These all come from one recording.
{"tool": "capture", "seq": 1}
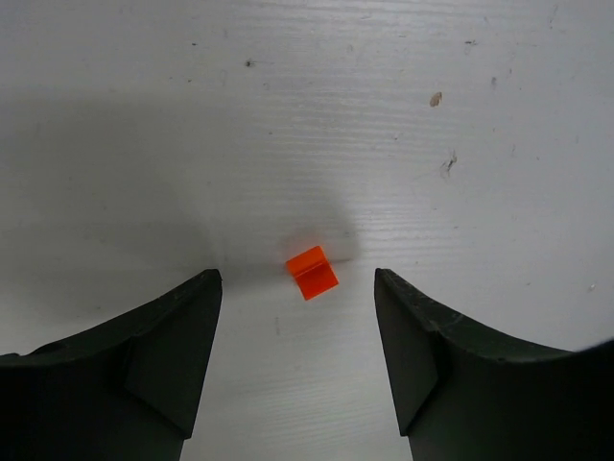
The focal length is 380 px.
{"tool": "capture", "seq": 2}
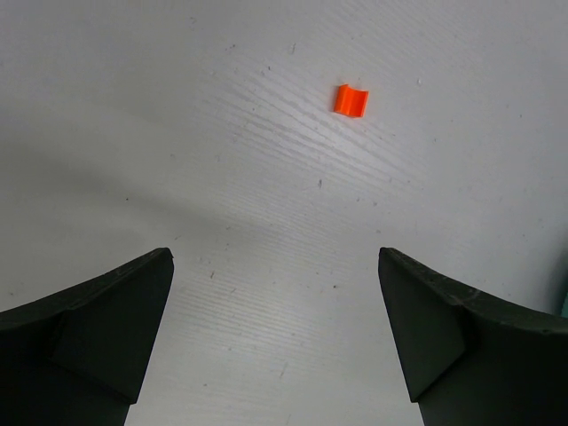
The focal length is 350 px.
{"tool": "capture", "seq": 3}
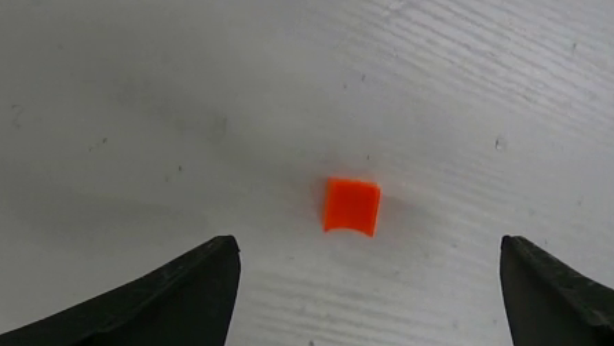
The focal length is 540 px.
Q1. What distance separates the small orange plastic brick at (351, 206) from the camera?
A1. 16.9 cm

